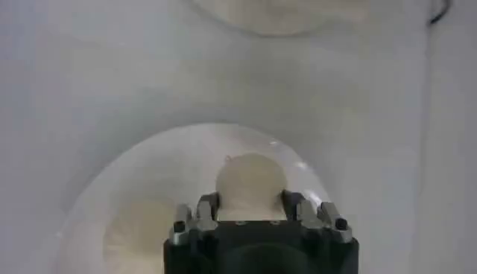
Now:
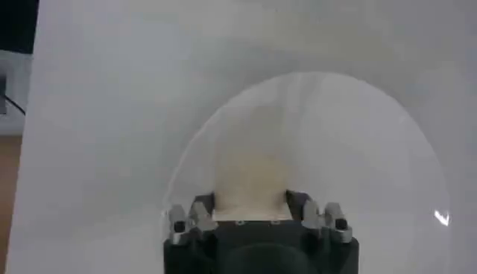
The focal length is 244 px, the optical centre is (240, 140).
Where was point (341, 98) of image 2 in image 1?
[243, 147]
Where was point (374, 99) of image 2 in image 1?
[275, 147]
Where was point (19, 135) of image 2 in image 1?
out of view
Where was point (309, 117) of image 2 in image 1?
[212, 164]
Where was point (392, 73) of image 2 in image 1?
[302, 119]
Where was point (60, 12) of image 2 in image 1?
out of view
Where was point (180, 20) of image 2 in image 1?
[88, 70]
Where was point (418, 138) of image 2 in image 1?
[318, 183]
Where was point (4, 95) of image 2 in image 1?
out of view
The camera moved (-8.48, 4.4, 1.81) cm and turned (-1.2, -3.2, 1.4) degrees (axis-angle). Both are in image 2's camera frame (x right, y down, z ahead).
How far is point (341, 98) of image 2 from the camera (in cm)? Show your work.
In image 1: (243, 147)
Lens distortion: small
Without the rotation = (243, 147) rotated by (1.2, 3.2, -1.4) degrees = (257, 142)
Shift in x = 257 − 341 = -84 px
Pixels from centre = 257 − 240 = 17 px
Depth = (focal length × move right − pixels from centre × move ahead) / shift = (244 × (-8.48) − 17 × 1.81) / (-84) = (-2069.12 − 30.77) / (-84) = -2099.89 / (-84) = 25.0 cm
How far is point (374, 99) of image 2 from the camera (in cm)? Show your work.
In image 1: (275, 147)
Lens distortion: small
Without the rotation = (275, 147) rotated by (1.2, 3.2, -1.4) degrees = (289, 141)
Shift in x = 289 − 374 = -85 px
Pixels from centre = 289 − 240 = 49 px
Depth = (focal length × move right − pixels from centre × move ahead) / shift = (244 × (-8.48) − 49 × 1.81) / (-85) = (-2069.12 − 88.69) / (-85) = -2157.81 / (-85) = 25.4 cm
